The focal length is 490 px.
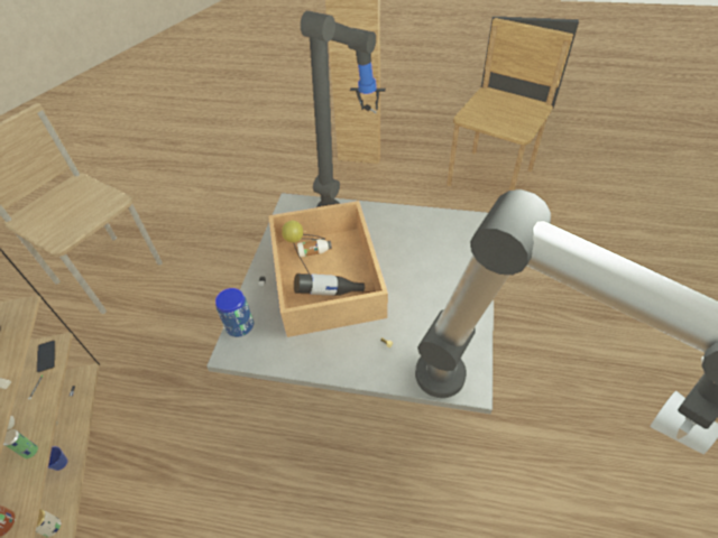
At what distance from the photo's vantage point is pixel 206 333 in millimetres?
2386

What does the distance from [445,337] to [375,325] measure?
14.16 inches

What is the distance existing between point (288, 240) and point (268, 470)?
991 millimetres

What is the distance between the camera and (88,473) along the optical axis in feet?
6.445

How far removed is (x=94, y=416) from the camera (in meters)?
2.124

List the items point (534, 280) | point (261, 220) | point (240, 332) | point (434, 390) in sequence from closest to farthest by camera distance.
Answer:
point (434, 390)
point (240, 332)
point (534, 280)
point (261, 220)

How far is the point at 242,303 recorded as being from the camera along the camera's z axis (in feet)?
4.446

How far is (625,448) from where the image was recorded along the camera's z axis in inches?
76.93

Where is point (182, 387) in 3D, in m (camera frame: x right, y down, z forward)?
(-0.792, 0.530, 2.201)

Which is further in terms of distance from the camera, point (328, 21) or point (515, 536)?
point (515, 536)

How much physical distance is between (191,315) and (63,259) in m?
0.614

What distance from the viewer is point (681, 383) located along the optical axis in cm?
212.7

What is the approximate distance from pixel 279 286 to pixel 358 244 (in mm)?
365

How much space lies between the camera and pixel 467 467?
192.7cm

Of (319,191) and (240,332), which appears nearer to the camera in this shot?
(240,332)

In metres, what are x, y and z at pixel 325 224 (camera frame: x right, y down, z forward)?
(-0.112, -0.150, 1.660)

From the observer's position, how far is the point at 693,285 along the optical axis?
2474 mm
